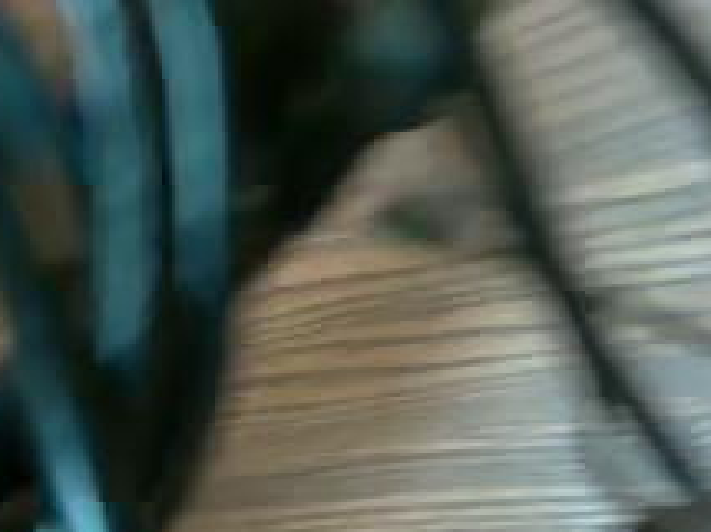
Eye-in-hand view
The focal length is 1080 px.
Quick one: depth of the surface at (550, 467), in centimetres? That's 33.3 cm.
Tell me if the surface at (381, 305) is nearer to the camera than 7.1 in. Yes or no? no
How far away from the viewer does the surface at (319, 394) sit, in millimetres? It's roughly 369 mm from the lens.
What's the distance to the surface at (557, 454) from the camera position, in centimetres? Maybe 33.2 cm.
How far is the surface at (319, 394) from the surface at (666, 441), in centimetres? About 11.5 cm, straight-line.
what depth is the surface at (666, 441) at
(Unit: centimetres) Roughly 31.9 cm from the viewpoint.
